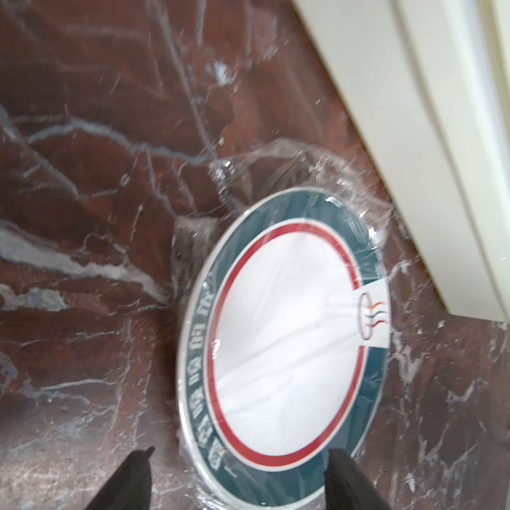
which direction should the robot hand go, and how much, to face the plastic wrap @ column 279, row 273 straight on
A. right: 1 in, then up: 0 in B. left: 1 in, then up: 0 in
A.
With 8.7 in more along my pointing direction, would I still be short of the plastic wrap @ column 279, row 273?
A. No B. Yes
A.
